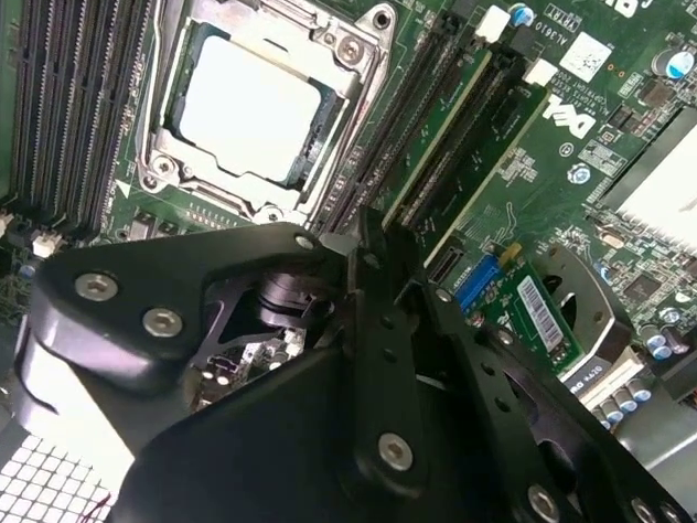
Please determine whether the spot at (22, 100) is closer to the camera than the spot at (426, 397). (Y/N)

N.

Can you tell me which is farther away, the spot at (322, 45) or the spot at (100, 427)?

The more distant is the spot at (322, 45).

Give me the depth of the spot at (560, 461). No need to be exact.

Roughly 96 mm.

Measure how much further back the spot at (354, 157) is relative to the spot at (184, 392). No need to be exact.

92 mm farther.

